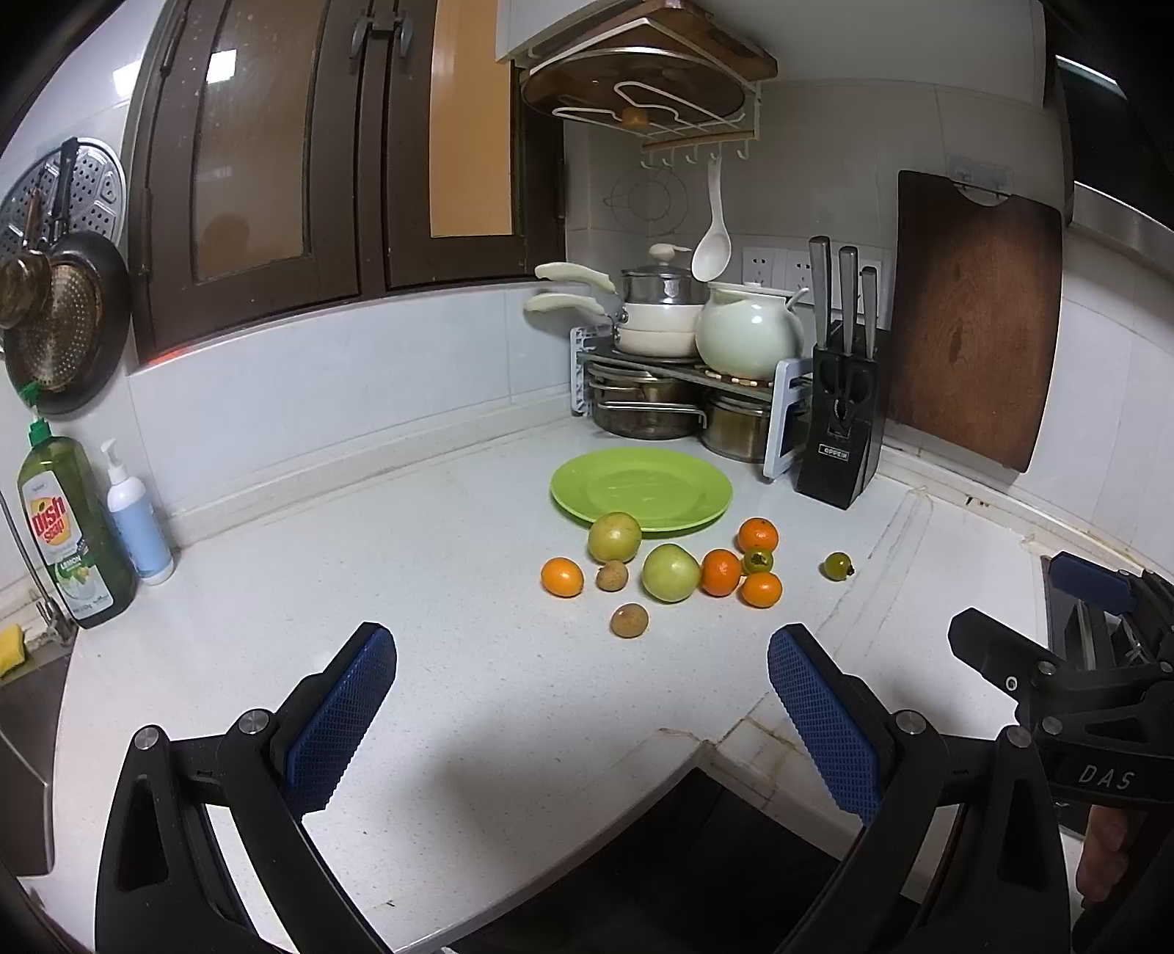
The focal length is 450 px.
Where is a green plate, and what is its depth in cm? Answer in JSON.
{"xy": [670, 492], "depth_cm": 56.4}
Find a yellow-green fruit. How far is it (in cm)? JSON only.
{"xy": [613, 538], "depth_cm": 41.7}
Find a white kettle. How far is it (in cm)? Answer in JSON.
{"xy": [748, 326], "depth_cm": 53.1}
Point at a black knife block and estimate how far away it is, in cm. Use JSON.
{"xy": [850, 385], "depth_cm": 44.8}
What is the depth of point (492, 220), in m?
0.690
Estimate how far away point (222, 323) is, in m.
0.453
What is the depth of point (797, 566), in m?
0.425
